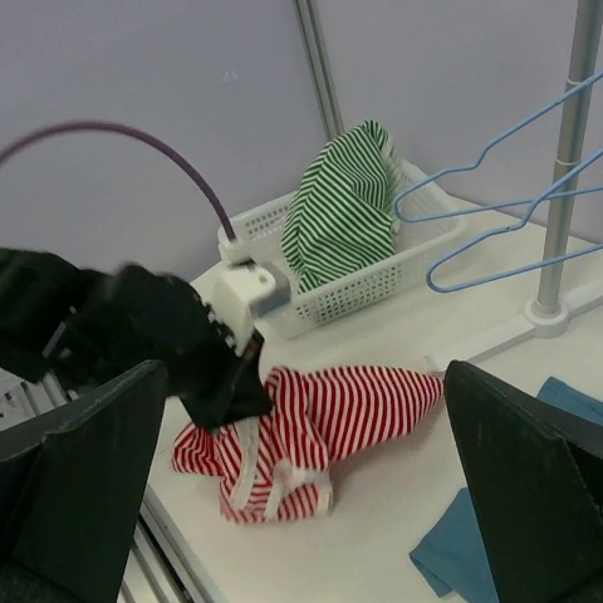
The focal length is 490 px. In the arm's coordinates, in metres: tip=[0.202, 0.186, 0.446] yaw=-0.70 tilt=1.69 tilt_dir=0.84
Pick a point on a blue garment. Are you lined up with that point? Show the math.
Blue garment: pixel (449, 558)
Going straight down, the gripper lands: below the image
Gap right in the image ≈ 0.037 m
Gap up in the image ≈ 0.091 m
Image right, in the arm's axes = (cos(yaw), sin(yaw)) = (cos(-0.70), sin(-0.70)) = (0.765, -0.644)
Image up, in the arm's axes = (-sin(yaw), cos(yaw)) = (0.644, 0.765)
Move = gap right × image right + gap up × image up = 0.037 × (0.765, -0.644) + 0.091 × (0.644, 0.765) = (0.087, 0.046) m
New position = tip + move = (0.202, 0.186) + (0.087, 0.046) = (0.289, 0.232) m
Length of the move = √(0.087² + 0.046²) = 0.098 m
Lined up (within 0.02 m)? 0.098 ≥ 0.02, so no
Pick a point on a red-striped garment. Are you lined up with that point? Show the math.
Red-striped garment: pixel (273, 459)
Going straight down, the gripper lands: below the image
Gap right in the image ≈ -0.120 m
Gap up in the image ≈ 0.169 m
Image right, in the arm's axes = (cos(yaw), sin(yaw)) = (cos(-0.70), sin(-0.70)) = (0.765, -0.644)
Image up, in the arm's axes = (-sin(yaw), cos(yaw)) = (0.644, 0.765)
Move = gap right × image right + gap up × image up = -0.120 × (0.765, -0.644) + 0.169 × (0.644, 0.765) = (0.017, 0.207) m
New position = tip + move = (0.202, 0.186) + (0.017, 0.207) = (0.219, 0.393) m
Length of the move = √(0.017² + 0.207²) = 0.208 m
Lined up (within 0.02 m)? 0.208 ≥ 0.02, so no
